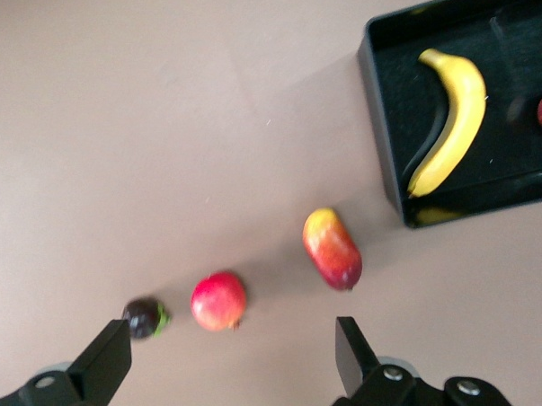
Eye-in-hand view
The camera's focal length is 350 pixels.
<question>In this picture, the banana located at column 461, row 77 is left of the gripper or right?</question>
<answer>Right</answer>
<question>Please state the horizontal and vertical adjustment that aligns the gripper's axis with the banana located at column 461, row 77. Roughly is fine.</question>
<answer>Right: 0.26 m, then up: 0.18 m</answer>
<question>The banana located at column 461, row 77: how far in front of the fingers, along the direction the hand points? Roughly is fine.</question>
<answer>0.28 m</answer>
